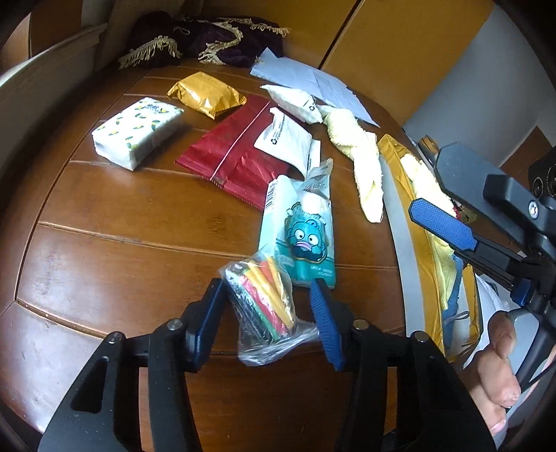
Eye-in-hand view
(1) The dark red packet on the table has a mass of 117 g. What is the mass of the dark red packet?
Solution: 117 g
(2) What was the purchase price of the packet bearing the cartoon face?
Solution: The photo cannot show its price.
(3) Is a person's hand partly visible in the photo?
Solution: Yes, part of a hand is visible at the right edge.
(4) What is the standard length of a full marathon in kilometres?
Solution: About 42.2 kilometres
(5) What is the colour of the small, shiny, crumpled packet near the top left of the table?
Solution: Gold
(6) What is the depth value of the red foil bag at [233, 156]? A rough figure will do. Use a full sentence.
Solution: Along the camera's viewing axis, the red foil bag at [233, 156] is 16 cm out.
